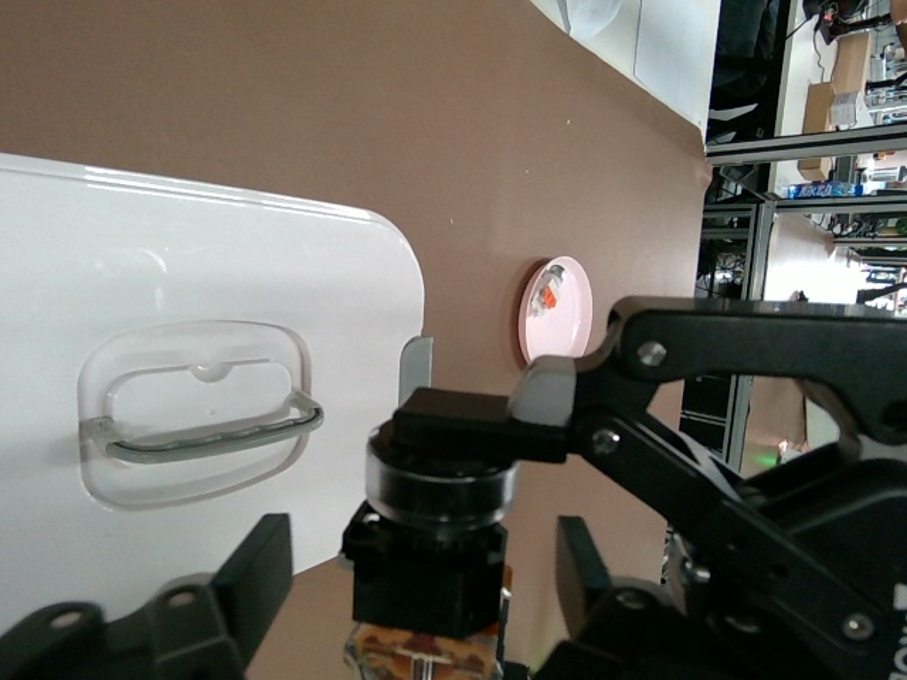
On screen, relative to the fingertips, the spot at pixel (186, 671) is lower.
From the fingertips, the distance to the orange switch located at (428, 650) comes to 2.6 cm.
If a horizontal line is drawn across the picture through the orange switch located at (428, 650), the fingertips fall above it.
